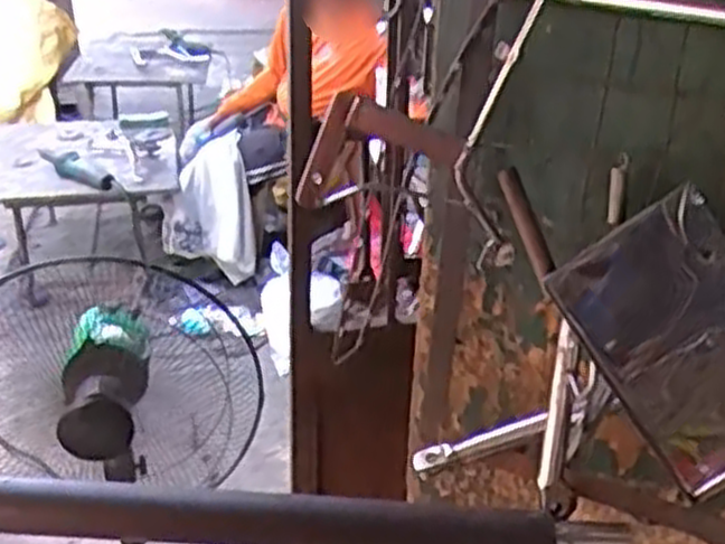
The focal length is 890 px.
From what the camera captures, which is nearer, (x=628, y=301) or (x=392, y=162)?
(x=628, y=301)

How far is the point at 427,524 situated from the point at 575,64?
0.42m

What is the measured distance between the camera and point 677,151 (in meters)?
0.76

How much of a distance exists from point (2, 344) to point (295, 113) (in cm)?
195.1

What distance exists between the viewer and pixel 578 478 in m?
0.83

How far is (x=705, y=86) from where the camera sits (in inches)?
28.44

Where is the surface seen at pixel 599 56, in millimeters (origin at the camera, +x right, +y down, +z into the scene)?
(196, -178, 735)

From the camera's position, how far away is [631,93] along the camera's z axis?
2.463ft

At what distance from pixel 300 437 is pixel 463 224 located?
494 millimetres

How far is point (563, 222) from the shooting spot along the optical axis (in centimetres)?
81.6

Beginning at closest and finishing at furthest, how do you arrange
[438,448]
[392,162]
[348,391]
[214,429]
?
[438,448] < [392,162] < [348,391] < [214,429]

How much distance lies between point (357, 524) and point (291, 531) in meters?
0.06

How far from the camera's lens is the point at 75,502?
74.3cm

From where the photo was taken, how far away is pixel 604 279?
68.5cm

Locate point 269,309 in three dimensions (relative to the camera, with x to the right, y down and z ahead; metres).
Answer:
(-0.297, 0.119, 2.851)

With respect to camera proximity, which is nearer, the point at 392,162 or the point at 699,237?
the point at 699,237

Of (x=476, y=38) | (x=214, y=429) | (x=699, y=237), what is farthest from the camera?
(x=214, y=429)

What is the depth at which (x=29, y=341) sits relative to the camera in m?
2.63

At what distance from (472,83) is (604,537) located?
1.369 feet

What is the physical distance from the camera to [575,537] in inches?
30.78

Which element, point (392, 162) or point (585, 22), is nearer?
point (585, 22)

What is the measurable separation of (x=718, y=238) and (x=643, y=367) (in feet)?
0.39

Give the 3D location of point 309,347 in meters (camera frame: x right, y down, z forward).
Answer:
(-0.066, 0.094, 1.117)
